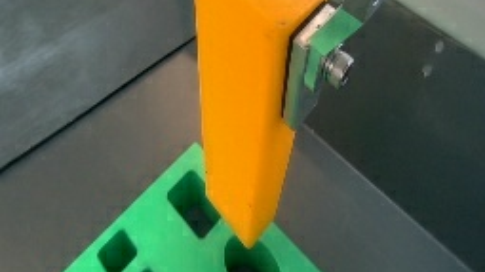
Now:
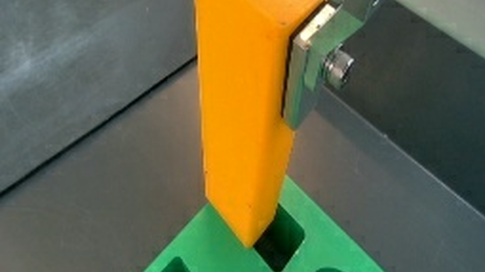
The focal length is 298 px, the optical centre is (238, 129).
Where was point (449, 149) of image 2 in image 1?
[357, 140]
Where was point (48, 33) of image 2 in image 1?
[17, 46]
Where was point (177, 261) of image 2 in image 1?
[122, 233]
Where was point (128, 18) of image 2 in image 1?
[91, 31]
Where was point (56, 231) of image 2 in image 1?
[23, 217]
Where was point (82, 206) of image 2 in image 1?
[48, 196]
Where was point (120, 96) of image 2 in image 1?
[84, 100]
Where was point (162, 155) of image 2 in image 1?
[120, 150]
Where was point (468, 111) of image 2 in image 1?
[368, 108]
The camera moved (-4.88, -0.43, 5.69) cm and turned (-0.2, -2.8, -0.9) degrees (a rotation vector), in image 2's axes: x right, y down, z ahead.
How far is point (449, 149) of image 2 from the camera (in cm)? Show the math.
Same point in image 1: (357, 140)
Lens distortion: small
Without the rotation = (357, 140) rotated by (0.2, 2.8, 0.9) degrees = (374, 141)
Shift in x = 374 − 449 = -75 px
Pixels from centre = 374 − 238 = 136 px
Depth = (focal length × move right − pixels from centre × move ahead) ÷ shift = (298 × (-4.88) − 136 × 5.69) ÷ (-75) = (-1454.24 − 773.84) ÷ (-75) = -2228.08 ÷ (-75) = 29.7 cm
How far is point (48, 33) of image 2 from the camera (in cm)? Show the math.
Same point in image 1: (17, 46)
Lens distortion: small, but non-square pixels can throw off triangulation
Depth ≈ 32.8 cm
